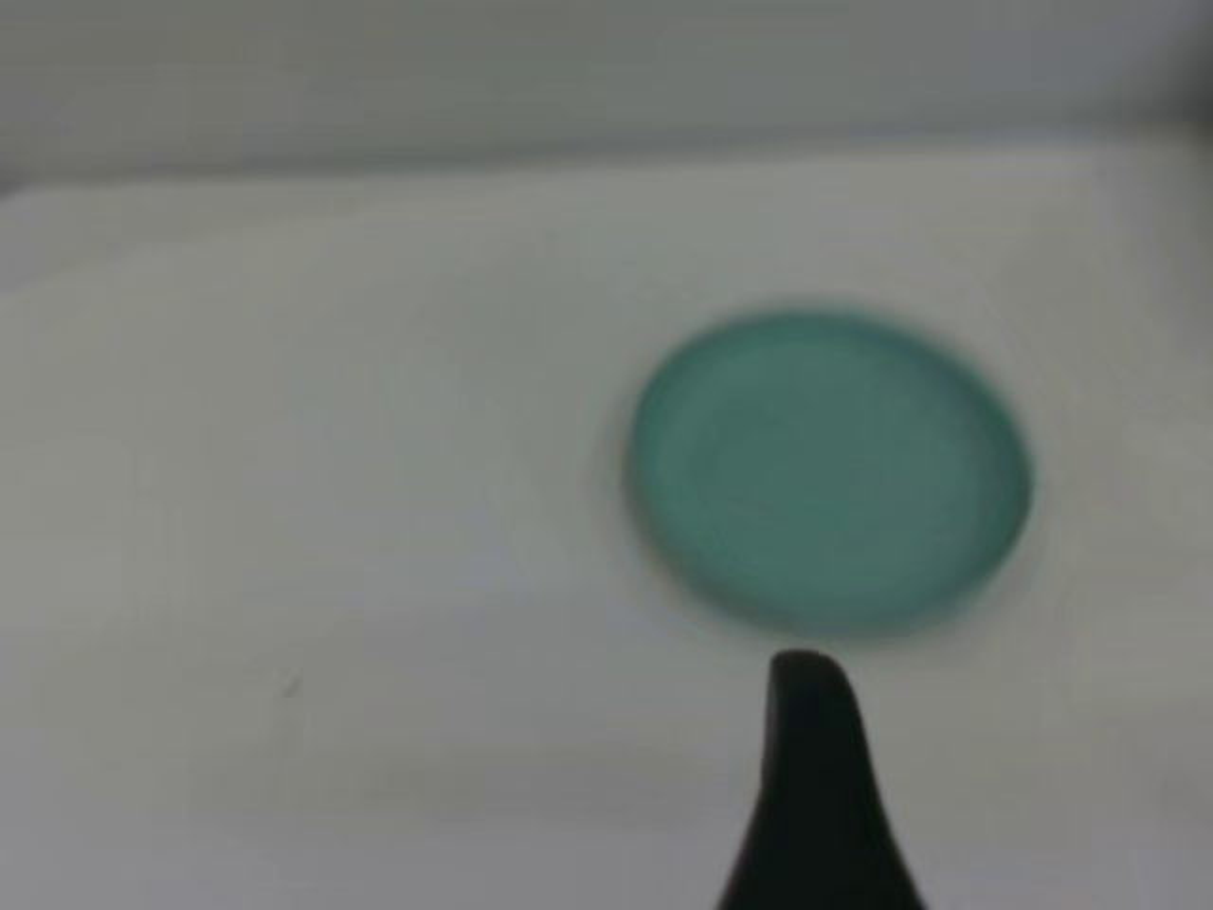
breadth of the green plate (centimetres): 19.6
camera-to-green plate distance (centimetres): 58.8
